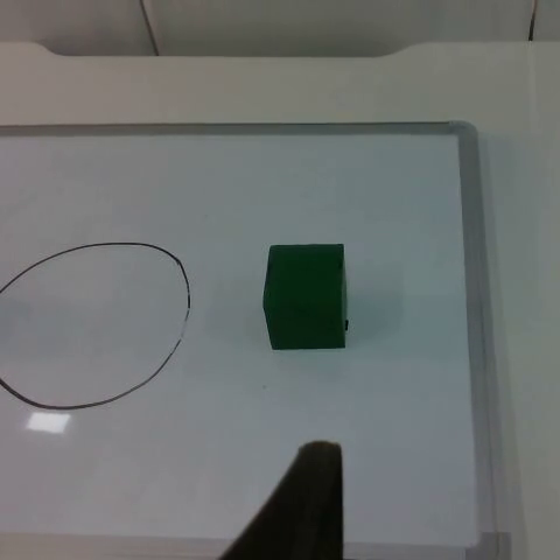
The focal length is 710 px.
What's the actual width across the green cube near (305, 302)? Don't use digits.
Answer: Five centimetres.
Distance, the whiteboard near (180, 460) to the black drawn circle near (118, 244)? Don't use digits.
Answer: Twenty centimetres.
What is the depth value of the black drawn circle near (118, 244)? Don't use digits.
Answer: Fifty-five centimetres.
